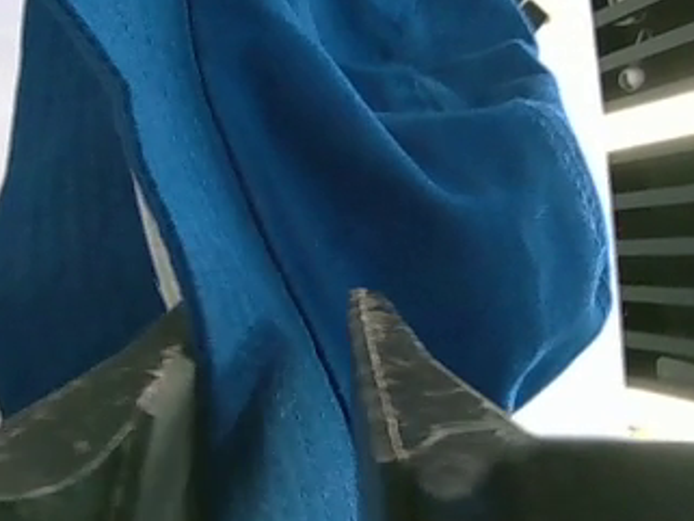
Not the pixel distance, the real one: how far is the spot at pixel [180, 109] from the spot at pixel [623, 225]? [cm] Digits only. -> 278.5
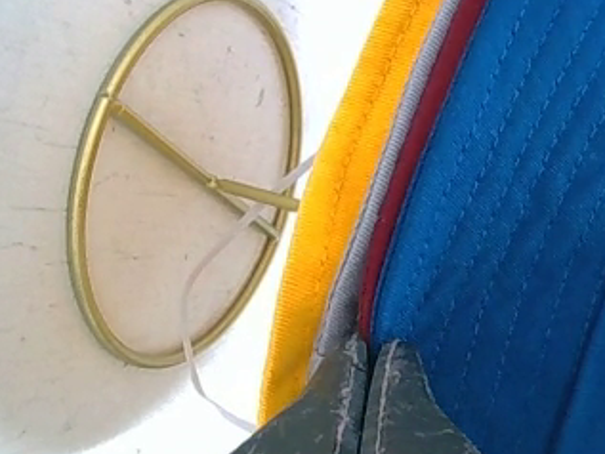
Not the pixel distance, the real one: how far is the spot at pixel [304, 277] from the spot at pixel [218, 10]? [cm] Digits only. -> 17.1
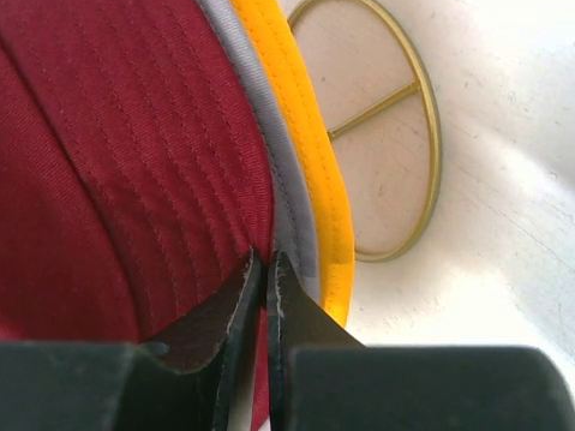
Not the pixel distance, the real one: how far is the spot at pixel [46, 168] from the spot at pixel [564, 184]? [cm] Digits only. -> 16.0
